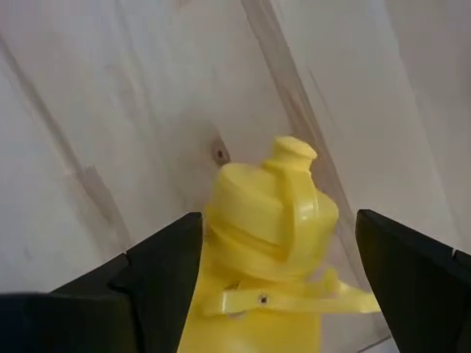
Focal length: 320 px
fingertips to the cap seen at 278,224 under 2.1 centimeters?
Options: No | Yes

Yes

